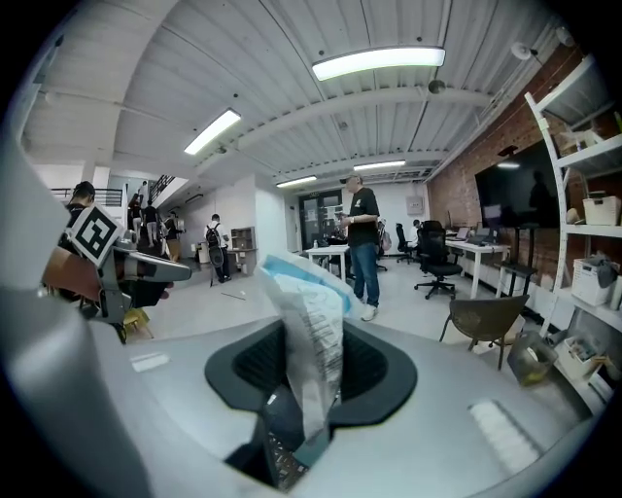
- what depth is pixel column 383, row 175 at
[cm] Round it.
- approximately 414 centimeters
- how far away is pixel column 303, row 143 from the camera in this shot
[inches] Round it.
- approximately 105 inches
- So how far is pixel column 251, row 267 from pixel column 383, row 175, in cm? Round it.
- approximately 481 centimeters
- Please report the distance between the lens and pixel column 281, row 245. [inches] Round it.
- approximately 190 inches
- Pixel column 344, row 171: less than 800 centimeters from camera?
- yes
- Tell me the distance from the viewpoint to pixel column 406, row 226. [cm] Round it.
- approximately 421 centimeters
